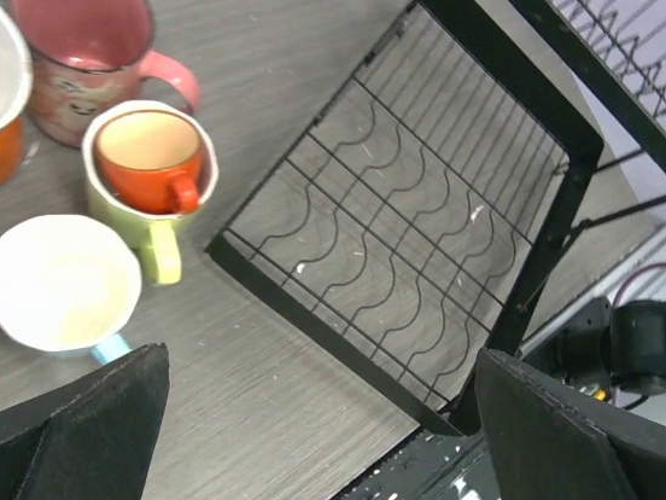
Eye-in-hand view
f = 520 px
> I want to know how far the pink mug at pixel 86,35 is from the camera. (Unit: millimeters) A rough figure will do. Number only.
387
> The pink mug at pixel 86,35 left of the gripper?
Yes.
> Relative to my fingertips, how far to the side is the yellow cup at pixel 146,230 (millimeters)? A rough figure will do.
left: 120
> What's the camera's distance to the yellow cup at pixel 146,230 (millimeters)? A rough figure will do. Number only.
350
